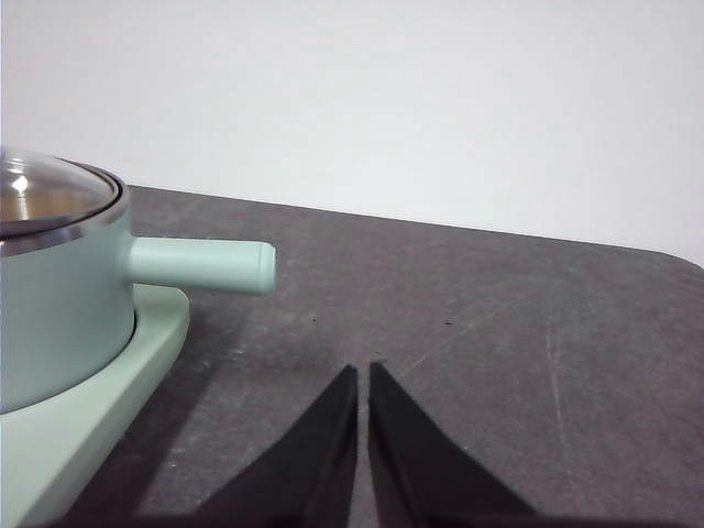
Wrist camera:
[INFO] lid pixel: (50, 199)
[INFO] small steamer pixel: (61, 307)
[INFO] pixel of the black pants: Black pants not visible.
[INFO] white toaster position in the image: Not in the image.
